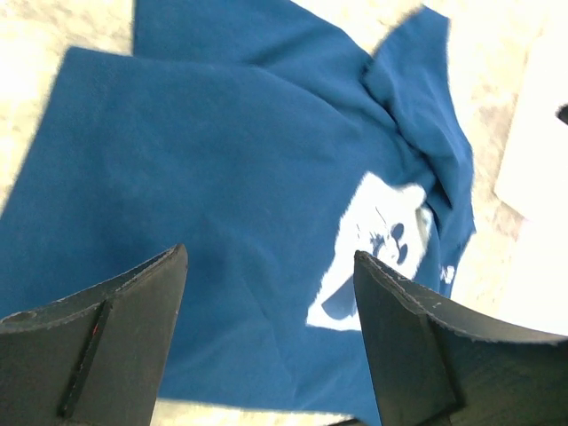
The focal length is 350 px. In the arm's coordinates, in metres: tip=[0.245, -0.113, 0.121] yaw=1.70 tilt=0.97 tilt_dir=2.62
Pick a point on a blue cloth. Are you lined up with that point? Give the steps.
Blue cloth: at (251, 141)
Spot straight below the gripper: (170, 222)
Error right in the image ≈ 0.062 m
Error up in the image ≈ 0.053 m
Image right, in the arm's axes = (cos(yaw), sin(yaw)) = (cos(1.70), sin(1.70)) = (-0.129, 0.992)
Image up, in the arm's axes = (-sin(yaw), cos(yaw)) = (-0.992, -0.129)
Move = error right × image right + error up × image up = 0.062 × (-0.129, 0.992) + 0.053 × (-0.992, -0.129) = (-0.061, 0.055) m
New position = tip + move = (0.245, -0.113) + (-0.061, 0.055) = (0.184, -0.058) m
Distance to move = √((-0.061)² + 0.055²) = 0.082 m
Lined up (within 0.02 m)? 0.082 ≥ 0.02, so no
